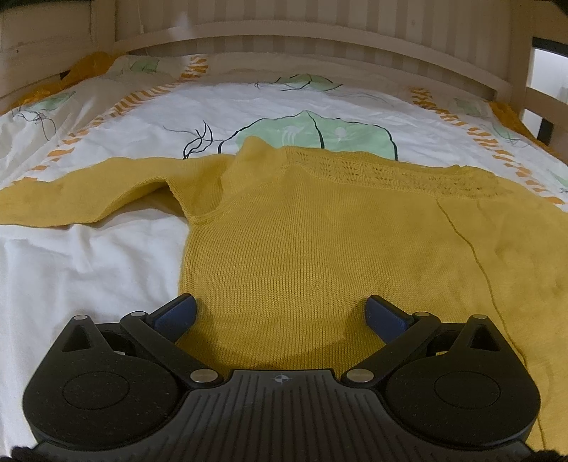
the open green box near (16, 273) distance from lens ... No open green box in this image.
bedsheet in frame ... Yes.
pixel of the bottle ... No bottle in this image.
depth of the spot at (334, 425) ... 4.4 cm.
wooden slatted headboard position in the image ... (320, 39)
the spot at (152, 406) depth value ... 4.5 cm.
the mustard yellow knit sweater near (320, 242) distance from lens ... 15.8 cm.
